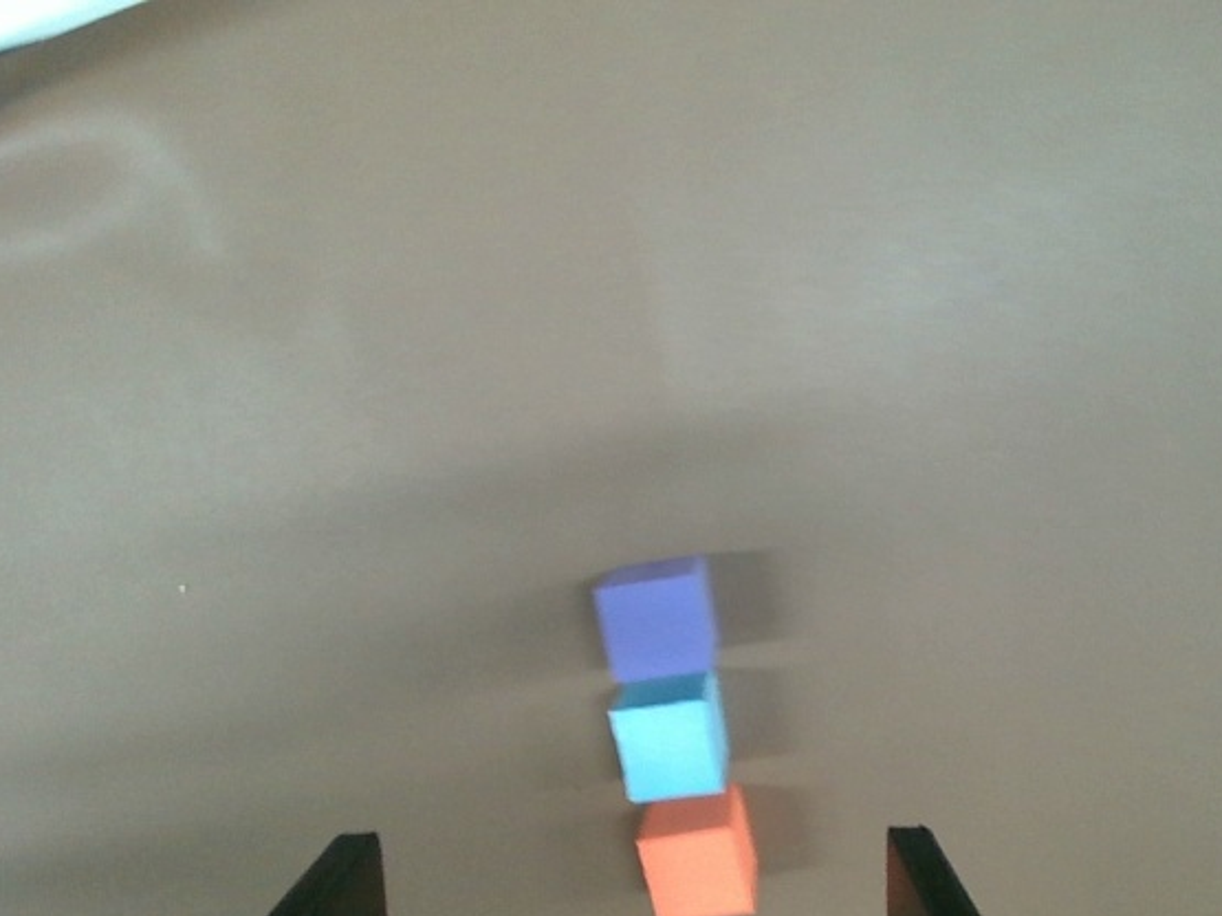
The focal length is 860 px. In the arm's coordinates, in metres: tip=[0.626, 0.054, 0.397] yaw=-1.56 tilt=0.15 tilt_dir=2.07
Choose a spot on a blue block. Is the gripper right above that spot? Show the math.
Blue block: pixel (670, 725)
Where the gripper would land: (751, 510)
Offset right in the picture ≈ -0.046 m
Offset up in the picture ≈ -0.129 m
Picture right, in the arm's axes = (cos(yaw), sin(yaw)) = (cos(-1.56), sin(-1.56)) = (0.011, -1.000)
Picture up, in the arm's axes = (-sin(yaw), cos(yaw)) = (1.000, 0.011)
Move = offset right × picture right + offset up × picture up = -0.046 × (0.011, -1.000) + (-0.129) × (1.000, 0.011) = (-0.130, 0.045) m
New position = tip + move = (0.626, 0.054) + (-0.130, 0.045) = (0.496, 0.099) m
Length of the move = √((-0.130)² + 0.045²) = 0.138 m
Lined up (within 0.02 m)? 0.138 ≥ 0.02, so no
